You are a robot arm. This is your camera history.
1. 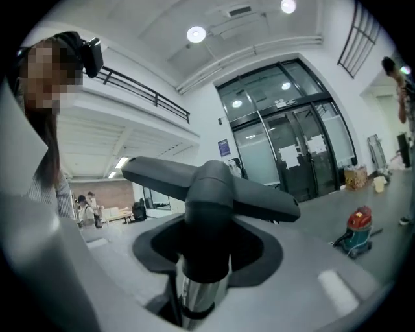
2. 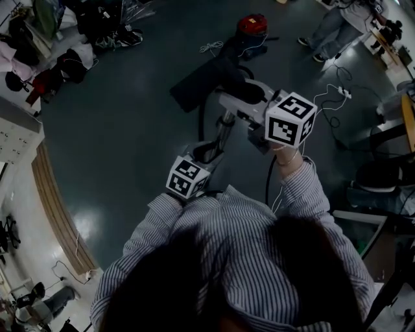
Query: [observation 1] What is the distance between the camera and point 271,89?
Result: 2.10 metres
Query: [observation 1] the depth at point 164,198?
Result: 3.87 metres
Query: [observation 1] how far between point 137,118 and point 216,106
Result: 2.14 metres
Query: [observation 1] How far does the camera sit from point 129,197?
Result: 4.05 metres
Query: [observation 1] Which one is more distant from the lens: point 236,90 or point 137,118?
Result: point 236,90
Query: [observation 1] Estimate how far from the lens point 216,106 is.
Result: 2.58 metres
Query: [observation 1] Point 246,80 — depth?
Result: 2.41 metres
